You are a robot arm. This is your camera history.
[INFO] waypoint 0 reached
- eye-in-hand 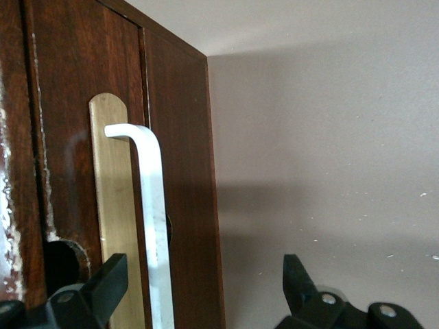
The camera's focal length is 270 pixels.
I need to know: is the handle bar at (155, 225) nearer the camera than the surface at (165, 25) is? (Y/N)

Y

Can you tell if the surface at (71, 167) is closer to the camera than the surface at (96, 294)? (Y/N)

N

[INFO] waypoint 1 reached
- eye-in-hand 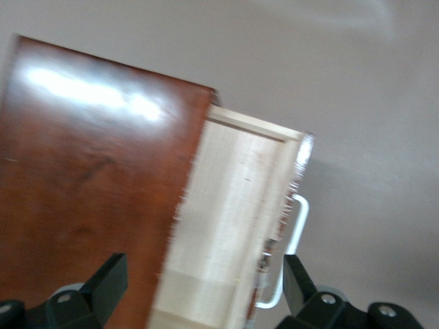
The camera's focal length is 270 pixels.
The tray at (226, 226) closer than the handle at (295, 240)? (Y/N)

Y

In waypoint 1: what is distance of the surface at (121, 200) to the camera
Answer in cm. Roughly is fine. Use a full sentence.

The camera depth at the surface at (121, 200) is 32cm.

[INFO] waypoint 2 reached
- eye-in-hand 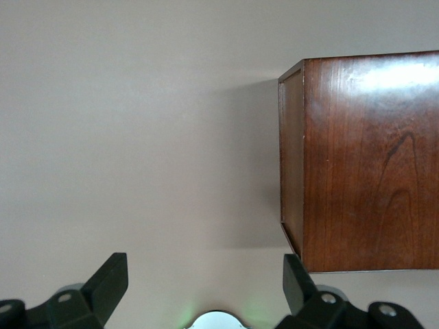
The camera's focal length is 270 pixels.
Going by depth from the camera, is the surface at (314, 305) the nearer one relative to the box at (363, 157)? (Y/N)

Y

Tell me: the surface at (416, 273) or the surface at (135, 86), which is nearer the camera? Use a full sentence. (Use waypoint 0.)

When the surface at (416, 273) and the surface at (135, 86) are compared by distance to the camera, the closer is the surface at (135, 86).

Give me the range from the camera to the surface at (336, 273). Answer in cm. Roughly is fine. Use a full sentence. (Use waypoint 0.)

The surface at (336, 273) lies at roughly 26cm from the camera.

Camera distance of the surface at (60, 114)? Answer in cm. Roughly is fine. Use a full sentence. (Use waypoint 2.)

The surface at (60, 114) has a depth from the camera of 62cm.

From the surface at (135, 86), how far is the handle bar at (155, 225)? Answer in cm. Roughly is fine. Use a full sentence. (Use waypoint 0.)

The vector from the surface at (135, 86) to the handle bar at (155, 225) has a length of 10cm.

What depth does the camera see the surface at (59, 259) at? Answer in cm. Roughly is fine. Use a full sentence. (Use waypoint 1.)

The distance from the camera to the surface at (59, 259) is 32cm.

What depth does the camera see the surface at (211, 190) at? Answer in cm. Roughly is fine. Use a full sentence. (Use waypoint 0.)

The surface at (211, 190) lies at roughly 30cm from the camera.

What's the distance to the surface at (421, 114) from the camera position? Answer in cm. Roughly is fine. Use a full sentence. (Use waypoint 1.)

The surface at (421, 114) is at a depth of 50cm.

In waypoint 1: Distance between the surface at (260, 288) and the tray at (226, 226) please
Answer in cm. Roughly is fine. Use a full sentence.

The surface at (260, 288) and the tray at (226, 226) are 10cm apart.

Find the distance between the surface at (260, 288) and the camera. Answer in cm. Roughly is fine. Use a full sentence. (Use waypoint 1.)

The surface at (260, 288) has a depth from the camera of 34cm.

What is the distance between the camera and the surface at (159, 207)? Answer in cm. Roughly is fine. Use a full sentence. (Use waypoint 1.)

The camera is separated from the surface at (159, 207) by 31cm.

